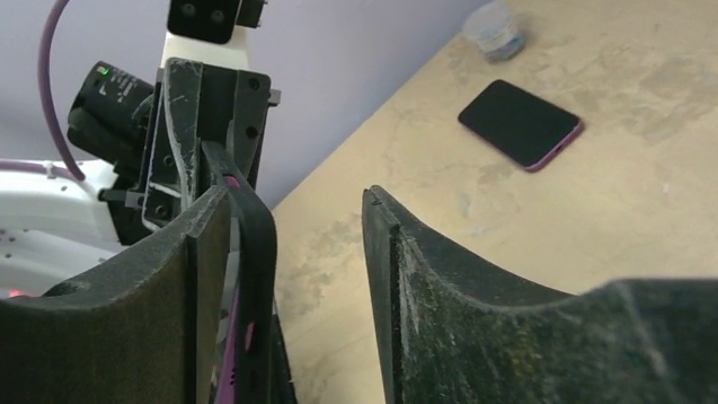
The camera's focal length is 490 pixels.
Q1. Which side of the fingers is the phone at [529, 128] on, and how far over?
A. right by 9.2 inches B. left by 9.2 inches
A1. A

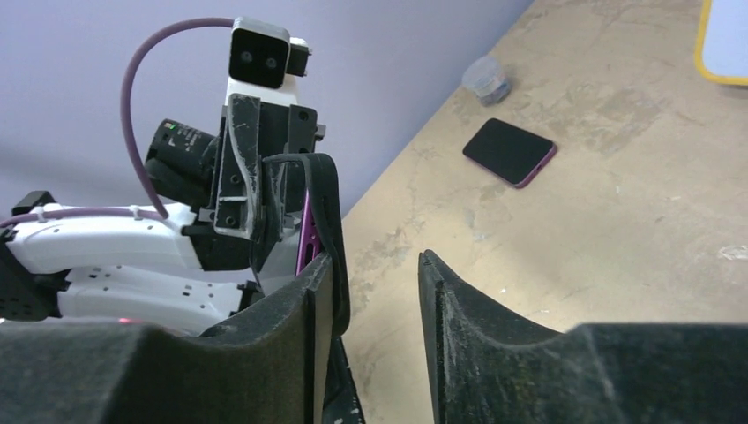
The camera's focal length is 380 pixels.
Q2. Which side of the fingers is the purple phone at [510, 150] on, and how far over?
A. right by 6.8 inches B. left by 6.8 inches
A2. A

